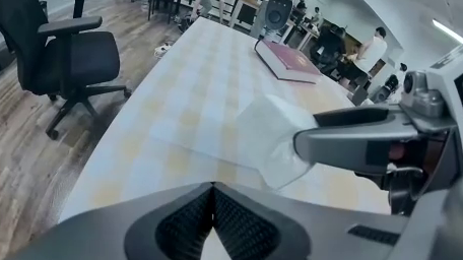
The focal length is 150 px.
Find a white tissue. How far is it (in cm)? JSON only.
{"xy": [269, 123], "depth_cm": 14.9}
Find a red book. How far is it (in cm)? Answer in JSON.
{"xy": [289, 65], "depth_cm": 45.9}
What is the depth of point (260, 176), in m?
0.22
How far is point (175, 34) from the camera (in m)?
2.09
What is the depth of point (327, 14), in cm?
346.2
